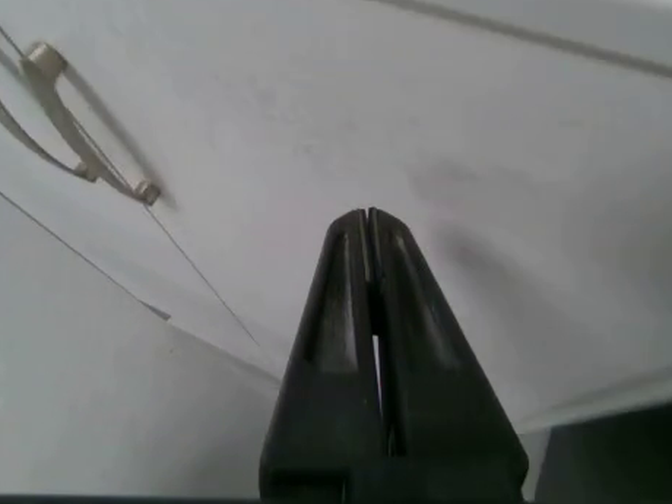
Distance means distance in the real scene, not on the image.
The distance separating the point at (420, 67) and the point at (668, 237) is roughly 3.2 inches.
The distance separating the point at (643, 81) and the point at (484, 67) is roughly 1.3 inches.
The distance separating the point at (517, 60) and the point at (91, 171) is roughly 10.3 inches.
The distance from the camera to the point at (484, 67) is 4.4 inches.
